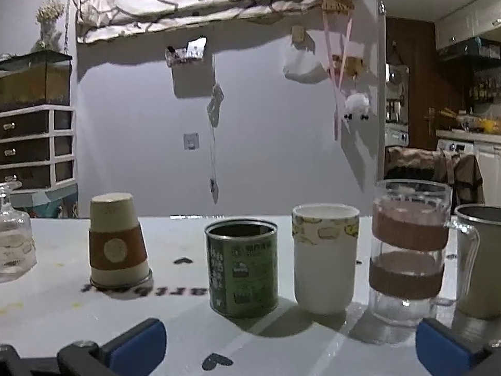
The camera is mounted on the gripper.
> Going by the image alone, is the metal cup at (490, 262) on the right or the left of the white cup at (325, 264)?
right
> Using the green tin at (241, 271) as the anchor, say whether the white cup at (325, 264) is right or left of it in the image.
right
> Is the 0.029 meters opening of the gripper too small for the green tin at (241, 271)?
yes
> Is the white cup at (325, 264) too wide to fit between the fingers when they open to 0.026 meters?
yes
